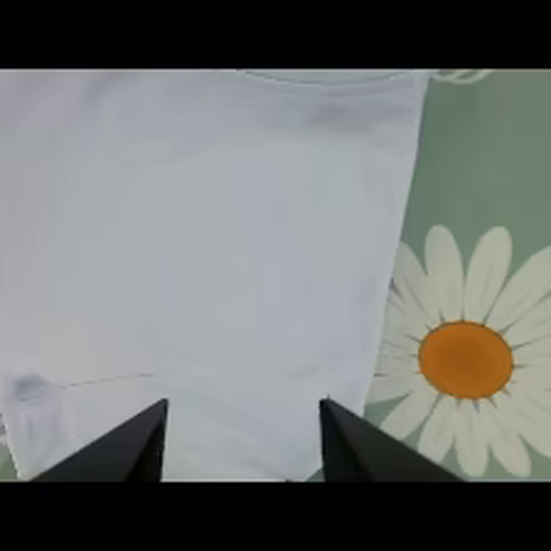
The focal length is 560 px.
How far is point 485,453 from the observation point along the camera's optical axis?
0.872 ft

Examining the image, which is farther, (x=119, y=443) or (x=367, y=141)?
(x=367, y=141)

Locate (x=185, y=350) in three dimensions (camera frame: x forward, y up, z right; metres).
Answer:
(0.325, -0.026, -0.031)

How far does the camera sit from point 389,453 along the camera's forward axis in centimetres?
14.8

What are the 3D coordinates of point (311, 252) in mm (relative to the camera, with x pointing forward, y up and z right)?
(265, 25, 34)

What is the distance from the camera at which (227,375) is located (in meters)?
0.320

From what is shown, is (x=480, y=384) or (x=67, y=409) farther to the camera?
(x=67, y=409)

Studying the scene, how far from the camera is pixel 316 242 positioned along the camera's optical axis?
262mm

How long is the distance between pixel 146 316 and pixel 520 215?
20.2 centimetres

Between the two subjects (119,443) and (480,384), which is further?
(480,384)

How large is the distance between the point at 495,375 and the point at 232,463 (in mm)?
167

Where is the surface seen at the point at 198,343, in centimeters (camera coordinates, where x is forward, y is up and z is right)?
(31.9, -2.1, -2.3)

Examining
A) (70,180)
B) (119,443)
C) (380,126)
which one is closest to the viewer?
(119,443)

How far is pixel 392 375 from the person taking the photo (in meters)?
0.275

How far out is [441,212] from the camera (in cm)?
23.2

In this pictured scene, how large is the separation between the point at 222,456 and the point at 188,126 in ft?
0.644

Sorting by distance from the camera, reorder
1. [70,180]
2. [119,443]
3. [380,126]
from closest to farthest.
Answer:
[119,443], [380,126], [70,180]

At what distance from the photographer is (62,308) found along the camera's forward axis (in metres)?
0.356

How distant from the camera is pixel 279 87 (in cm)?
23.9

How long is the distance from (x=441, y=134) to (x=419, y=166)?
0.048 ft

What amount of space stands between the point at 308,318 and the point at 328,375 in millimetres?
34

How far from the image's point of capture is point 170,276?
0.310 m

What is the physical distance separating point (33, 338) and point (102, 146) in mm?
149
